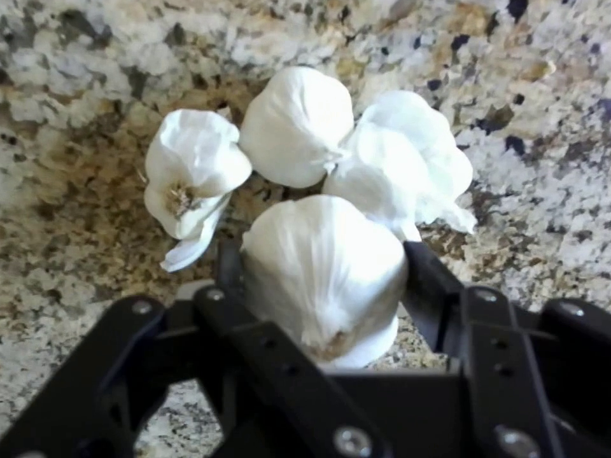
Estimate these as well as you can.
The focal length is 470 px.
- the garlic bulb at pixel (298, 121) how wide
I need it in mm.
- My estimate is 41 mm.
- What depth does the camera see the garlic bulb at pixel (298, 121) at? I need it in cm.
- 17.9 cm from the camera.
